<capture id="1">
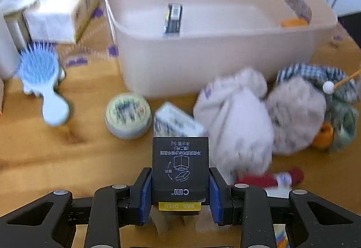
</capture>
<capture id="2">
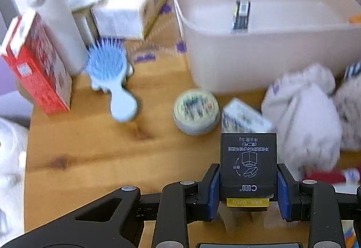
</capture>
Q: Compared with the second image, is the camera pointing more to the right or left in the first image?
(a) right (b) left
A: a
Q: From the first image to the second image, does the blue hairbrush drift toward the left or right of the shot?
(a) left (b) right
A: b
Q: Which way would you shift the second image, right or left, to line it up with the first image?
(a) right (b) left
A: b
